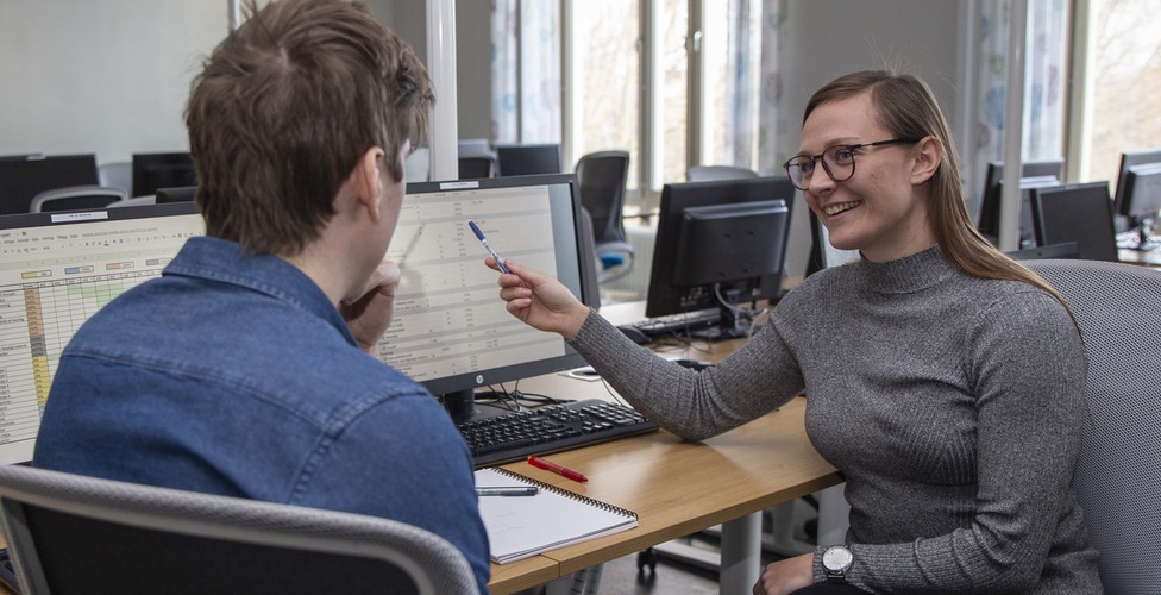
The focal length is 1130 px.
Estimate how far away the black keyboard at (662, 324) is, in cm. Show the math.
Edge pixels: (623, 332), (720, 319)
Physical size across the line of sight ≈ 25.4 cm
Size in the image = √((720 − 623)² + (332 − 319)²) = 98 px
Depth = focal length × physical size / size in the image = 1130 × 25.4 / 98 = 292.9 cm
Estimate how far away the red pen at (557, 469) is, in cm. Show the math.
Edge pixels: (527, 458), (587, 481)
Physical size across the line of sight ≈ 9.7 cm
Size in the image = √((587 − 527)² + (481 − 458)²) = 64 px
Depth = focal length × physical size / size in the image = 1130 × 9.7 / 64 = 171.3 cm
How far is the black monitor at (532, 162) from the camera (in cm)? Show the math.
Edge pixels: (496, 161), (560, 158)
Physical size across the line of sight ≈ 32.9 cm
Size in the image = √((560 − 496)² + (161 − 158)²) = 64 px
Depth = focal length × physical size / size in the image = 1130 × 32.9 / 64 = 580.9 cm
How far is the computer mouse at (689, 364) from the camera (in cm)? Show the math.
Edge pixels: (674, 359), (708, 367)
Physical size across the line of sight ≈ 7.6 cm
Size in the image = √((708 − 674)² + (367 − 359)²) = 35 px
Depth = focal length × physical size / size in the image = 1130 × 7.6 / 35 = 245.4 cm
